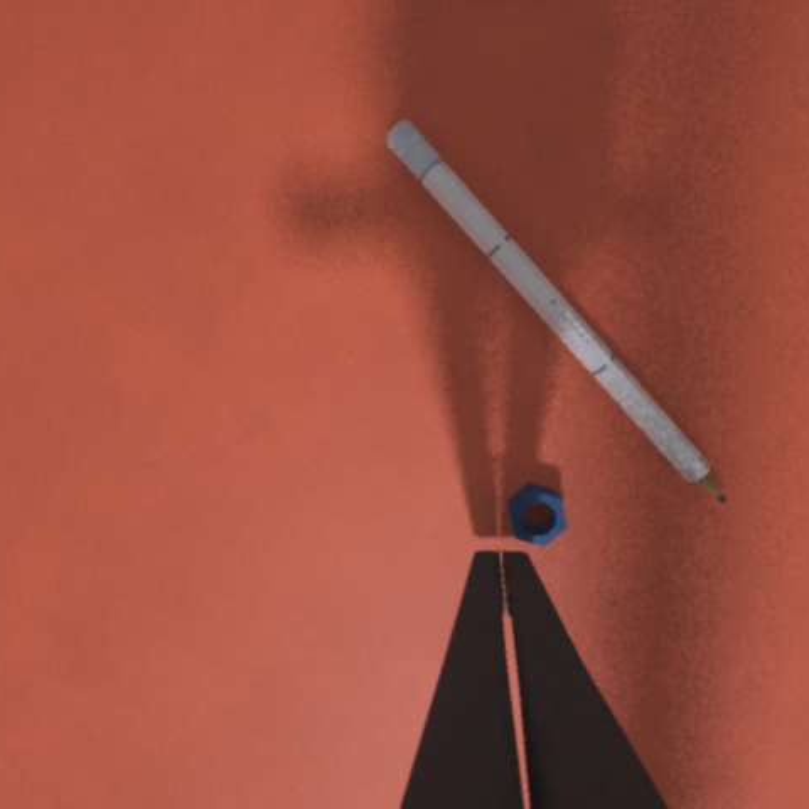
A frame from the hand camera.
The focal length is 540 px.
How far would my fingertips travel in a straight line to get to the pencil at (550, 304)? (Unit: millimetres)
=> I'd put it at 77mm.
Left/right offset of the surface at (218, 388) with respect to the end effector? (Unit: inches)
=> I'd say 3.3in to the left.
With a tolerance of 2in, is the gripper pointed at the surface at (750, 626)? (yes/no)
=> No
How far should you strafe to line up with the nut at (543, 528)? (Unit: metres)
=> Looks like 0.013m to the right.
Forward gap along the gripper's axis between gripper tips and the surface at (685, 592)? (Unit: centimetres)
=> Looks like 0.7cm.
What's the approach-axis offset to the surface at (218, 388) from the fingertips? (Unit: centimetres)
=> 0.5cm ahead.
